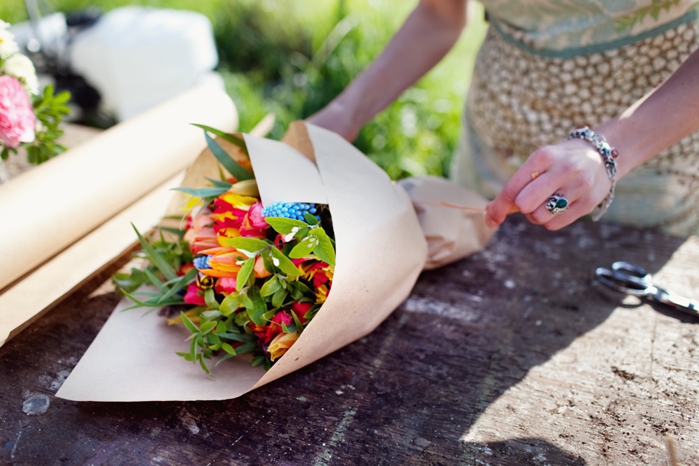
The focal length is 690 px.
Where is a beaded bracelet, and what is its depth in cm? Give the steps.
Position in the image: (608, 163)
Opposite edges: (588, 127), (609, 207)
Size in the image = √((609 - 588)² + (207 - 127)²) = 83 px
Physical size ≈ 6.3 cm
Depth = focal length × physical size / size in the image = 690 × 6.3 / 83 = 52.4 cm
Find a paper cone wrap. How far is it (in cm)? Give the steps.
Position in the image: (347, 307)
Opposite edges: (67, 398), (430, 188)
Size in the image = √((430 - 67)² + (398 - 188)²) = 419 px
Physical size ≈ 31.7 cm
Depth = focal length × physical size / size in the image = 690 × 31.7 / 419 = 52.2 cm
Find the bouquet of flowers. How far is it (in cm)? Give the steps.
Position in the image: (273, 268)
Opposite edges: (56, 394), (444, 181)
Size in the image = √((444 - 56)² + (394 - 181)²) = 443 px
Physical size ≈ 33.4 cm
Depth = focal length × physical size / size in the image = 690 × 33.4 / 443 = 52.0 cm
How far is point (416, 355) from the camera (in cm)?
53.9
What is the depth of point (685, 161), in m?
0.657
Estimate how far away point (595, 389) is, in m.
0.506
